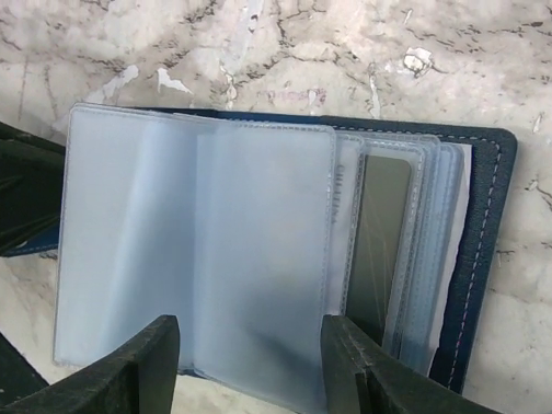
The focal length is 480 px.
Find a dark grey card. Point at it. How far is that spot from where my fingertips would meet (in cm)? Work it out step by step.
Where the fingertips would meet: pixel (250, 324), depth ≈ 14.9 cm
Dark grey card: pixel (379, 236), depth ≈ 14.0 cm
Forward = object depth - fingertip depth = 14.0 - 14.9 = -0.9 cm
Right of the fingertips ≈ 3.8 cm
Down from the fingertips ≈ -2.7 cm
Total distance = √(forward² + right² + down²) = √((-0.9)² + 3.8² + (-2.7)²) = 4.7 cm
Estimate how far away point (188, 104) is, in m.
0.18
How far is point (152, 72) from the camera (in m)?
0.19
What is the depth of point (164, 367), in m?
0.12
